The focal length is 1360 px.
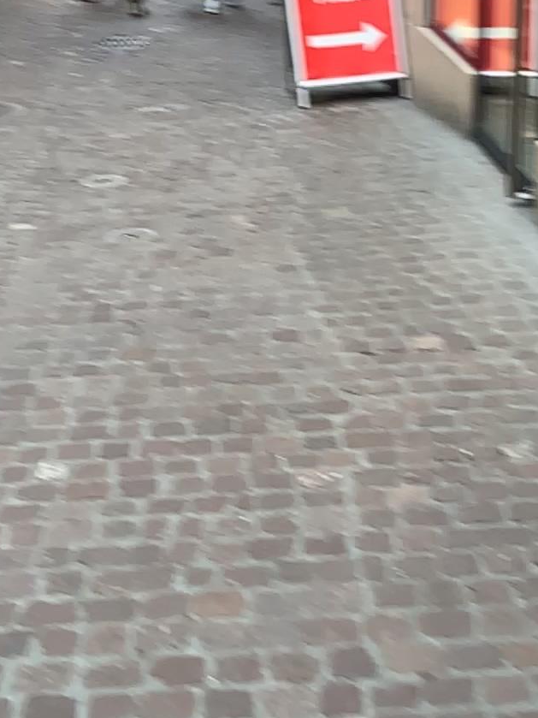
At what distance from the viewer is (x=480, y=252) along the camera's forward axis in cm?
493

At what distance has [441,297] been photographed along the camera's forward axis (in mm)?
4525

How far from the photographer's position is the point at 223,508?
3.21 m

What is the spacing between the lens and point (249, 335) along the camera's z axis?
426 centimetres

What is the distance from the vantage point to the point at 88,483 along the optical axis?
3.35 m

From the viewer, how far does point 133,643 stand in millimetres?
2699

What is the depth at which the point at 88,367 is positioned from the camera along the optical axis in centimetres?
404
